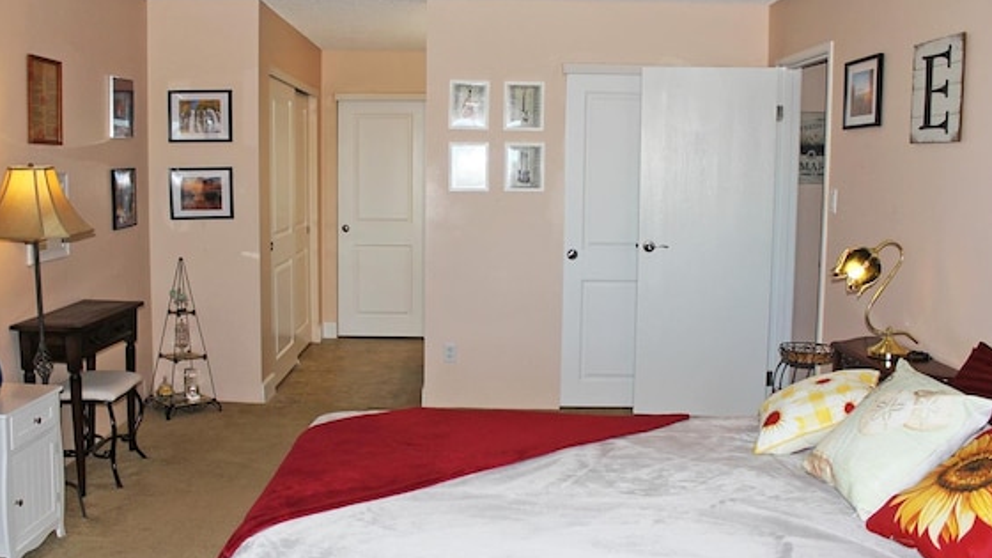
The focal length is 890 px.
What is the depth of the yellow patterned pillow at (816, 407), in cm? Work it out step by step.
Edges: (756, 438), (879, 381)
True span ~ 40.5 cm
Apparent span = sqrt((879 - 756)**2 + (438 - 381)**2) = 136 px
Depth = focal length * true span / apparent span = 890 * 40.5 / 136 = 265.0 cm
